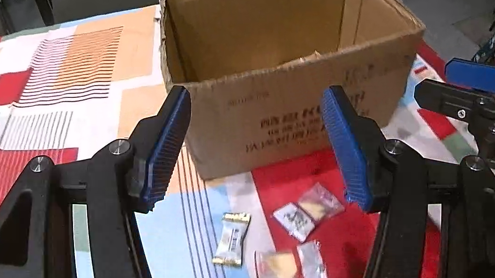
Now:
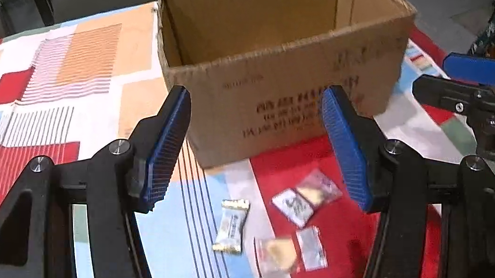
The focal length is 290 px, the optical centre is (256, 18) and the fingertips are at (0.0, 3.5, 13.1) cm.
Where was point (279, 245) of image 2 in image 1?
[279, 259]
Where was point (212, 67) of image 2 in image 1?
[218, 84]
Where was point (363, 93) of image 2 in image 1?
[368, 108]
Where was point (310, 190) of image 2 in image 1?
[312, 205]
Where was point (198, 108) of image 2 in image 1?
[200, 120]
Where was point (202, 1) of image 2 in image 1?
[205, 8]
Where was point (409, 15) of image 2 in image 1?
[417, 31]
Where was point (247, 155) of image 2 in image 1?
[248, 168]
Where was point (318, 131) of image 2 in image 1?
[322, 145]
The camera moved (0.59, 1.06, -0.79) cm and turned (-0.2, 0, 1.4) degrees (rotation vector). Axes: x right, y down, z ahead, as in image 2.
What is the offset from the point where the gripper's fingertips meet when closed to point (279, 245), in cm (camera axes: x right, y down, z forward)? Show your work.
Match in image 1: (279, 259)
Lens distortion: too large to triangulate
Depth by eye: about 19.8 cm
Right of the camera: about 2.0 cm
Down from the camera: about 20.1 cm
From the fingertips = (right, down, depth) - fingertips = (2.0, 20.1, 19.8) - (0.0, 3.5, 13.1) = (2.0, 16.6, 6.7) cm
Would closing now pinch that exact spot? no
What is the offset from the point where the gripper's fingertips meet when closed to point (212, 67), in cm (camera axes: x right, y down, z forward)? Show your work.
Match in image 1: (218, 84)
Lens distortion: small
Without the rotation = (218, 84) rotated by (0.2, 0, -1.4) degrees = (220, 84)
Disparity in y = 84 - 67 = 17 px
Pixels from centre = 84 - 18 = 66 px
Depth = (focal length * move down - pixels from centre * move ahead) / disparity = (290 * 1.06 - 66 * (-0.79)) / 17 = (307.4 - (-52.14)) / 17 = 359.54 / 17 = 21.1 cm
Right of the camera: about -3.3 cm
Down from the camera: about 3.7 cm
From the fingertips = (right, down, depth) - fingertips = (-3.3, 3.7, 21.1) - (0.0, 3.5, 13.1) = (-3.3, 0.2, 8.0) cm
Would closing now pinch that exact spot? no
